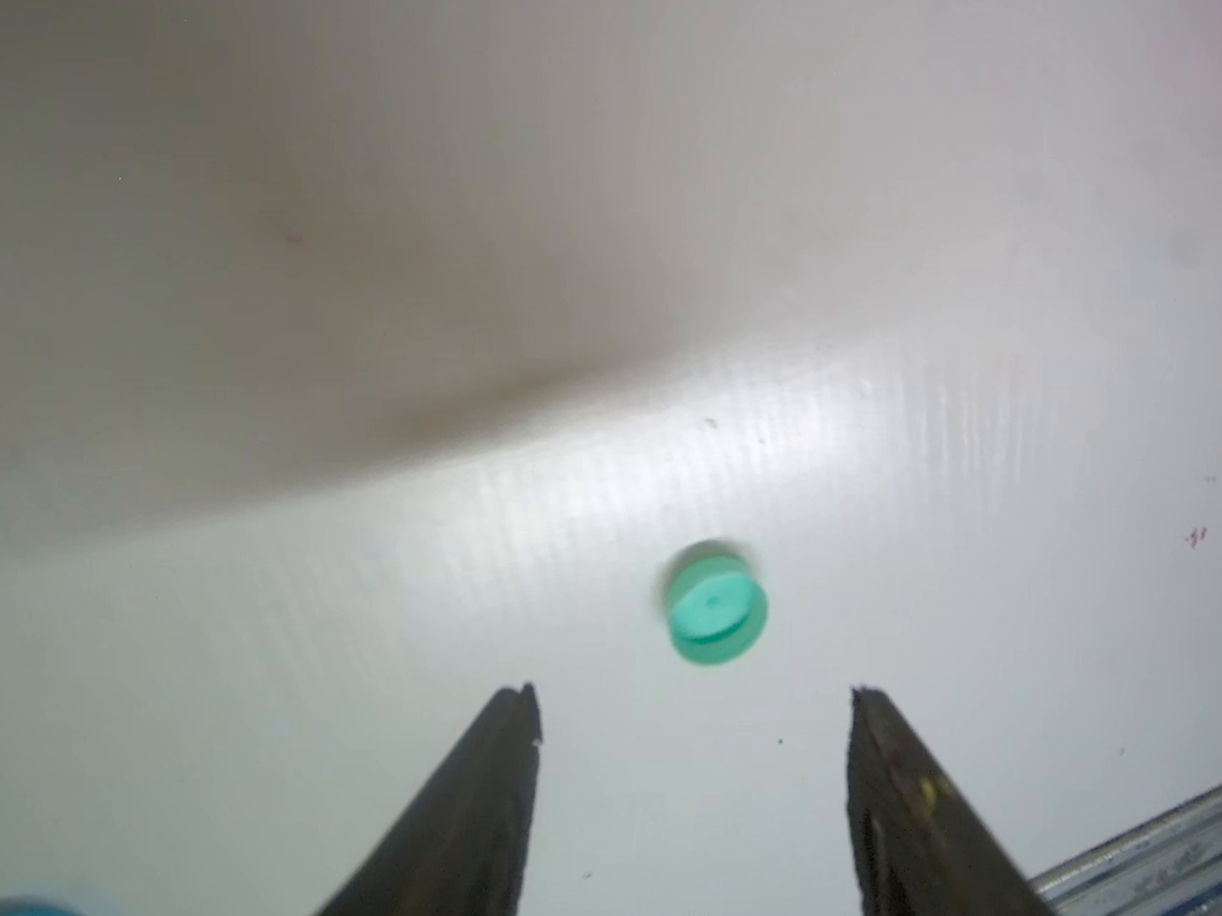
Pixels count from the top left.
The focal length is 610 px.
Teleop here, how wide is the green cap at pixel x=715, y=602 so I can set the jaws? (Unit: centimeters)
Looks like 2.5 cm.
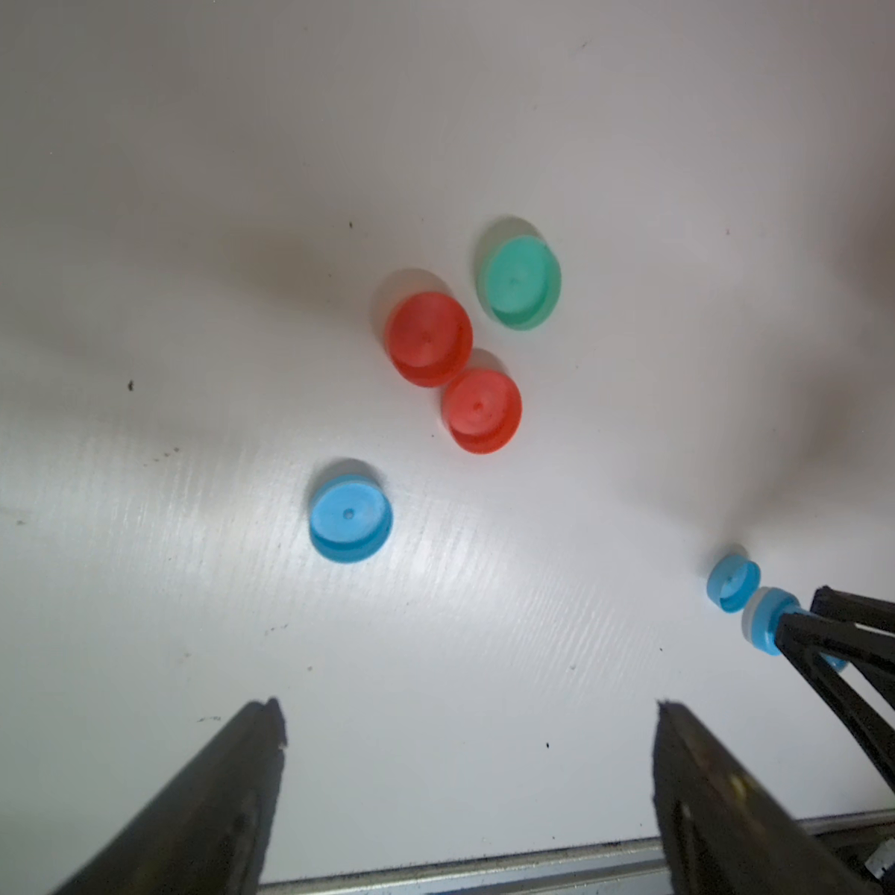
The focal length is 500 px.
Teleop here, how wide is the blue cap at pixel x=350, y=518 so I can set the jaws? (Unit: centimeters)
Looks like 2.7 cm.
